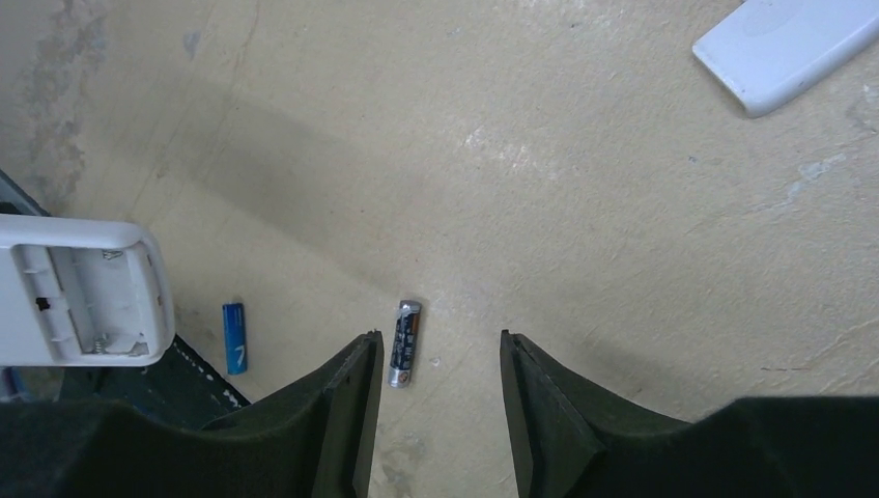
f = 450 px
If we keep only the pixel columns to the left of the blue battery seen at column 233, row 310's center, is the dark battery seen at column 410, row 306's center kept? No
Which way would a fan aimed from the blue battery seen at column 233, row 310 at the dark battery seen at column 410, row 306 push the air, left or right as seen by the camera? Right
